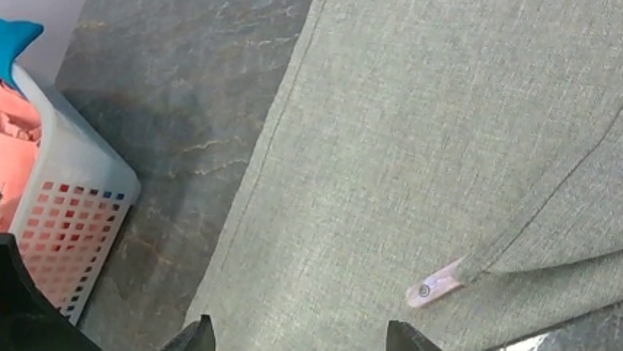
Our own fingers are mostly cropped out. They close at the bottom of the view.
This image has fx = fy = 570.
Q: How far ahead of the fingertips is the cloth at pixel x=524, y=92, measured along the gripper's pointing direction, in centimeters?
A: 15.9 cm
Q: Left or right of the gripper: the cloth at pixel x=524, y=92?
A: right
